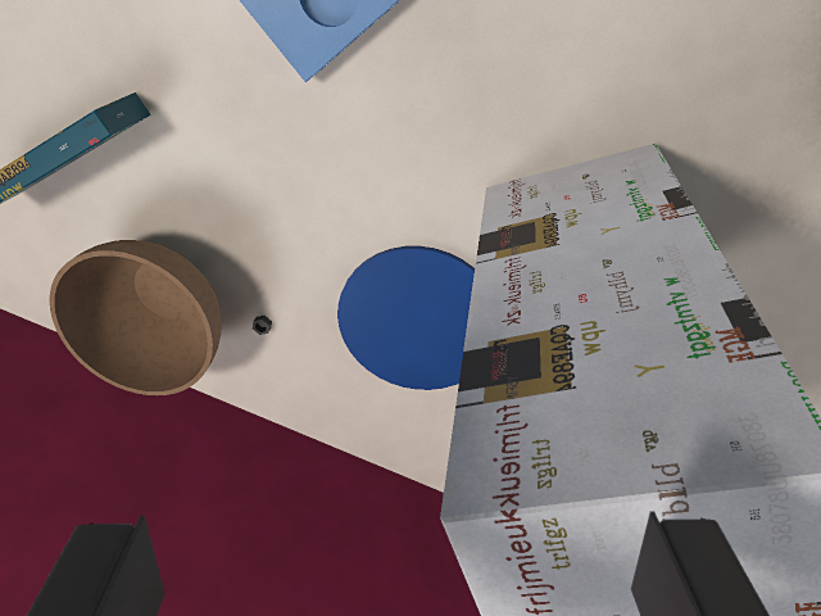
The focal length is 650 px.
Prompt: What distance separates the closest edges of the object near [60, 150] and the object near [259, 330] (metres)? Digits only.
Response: 0.120

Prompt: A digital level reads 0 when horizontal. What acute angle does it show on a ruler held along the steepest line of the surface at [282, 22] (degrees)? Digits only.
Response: 0

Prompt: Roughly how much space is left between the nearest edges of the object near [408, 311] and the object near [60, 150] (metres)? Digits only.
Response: 0.128

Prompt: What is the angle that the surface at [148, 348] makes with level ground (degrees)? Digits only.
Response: 53

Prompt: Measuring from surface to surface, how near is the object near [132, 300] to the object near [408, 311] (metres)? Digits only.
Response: 0.063

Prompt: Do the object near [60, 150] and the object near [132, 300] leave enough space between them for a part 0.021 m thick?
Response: Yes

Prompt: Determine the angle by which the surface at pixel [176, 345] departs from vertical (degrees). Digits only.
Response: 43

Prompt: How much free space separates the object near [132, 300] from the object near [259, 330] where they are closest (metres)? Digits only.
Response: 0.019

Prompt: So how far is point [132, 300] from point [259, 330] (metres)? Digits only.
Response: 0.076

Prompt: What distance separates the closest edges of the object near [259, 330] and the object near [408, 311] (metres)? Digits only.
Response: 0.041

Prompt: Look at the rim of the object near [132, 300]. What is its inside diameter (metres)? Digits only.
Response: 0.083

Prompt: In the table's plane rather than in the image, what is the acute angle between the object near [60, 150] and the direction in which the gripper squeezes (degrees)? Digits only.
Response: 28

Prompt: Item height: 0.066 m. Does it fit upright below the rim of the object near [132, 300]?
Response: No

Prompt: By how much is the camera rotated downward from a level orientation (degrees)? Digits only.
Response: 58

